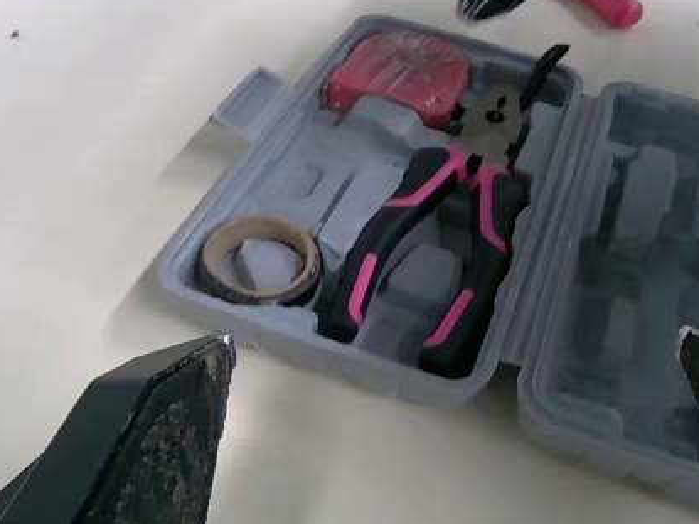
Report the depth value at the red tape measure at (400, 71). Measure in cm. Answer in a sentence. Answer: The red tape measure at (400, 71) is at a depth of 31.1 cm.
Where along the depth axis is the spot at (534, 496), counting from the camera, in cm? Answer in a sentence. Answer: Looking through the camera, the spot at (534, 496) is about 19.4 cm away.
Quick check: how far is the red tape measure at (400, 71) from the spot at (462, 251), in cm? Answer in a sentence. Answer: Measured in 3D, the distance from the red tape measure at (400, 71) to the spot at (462, 251) is 10.6 cm.
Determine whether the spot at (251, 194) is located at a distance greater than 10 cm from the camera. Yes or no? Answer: Yes
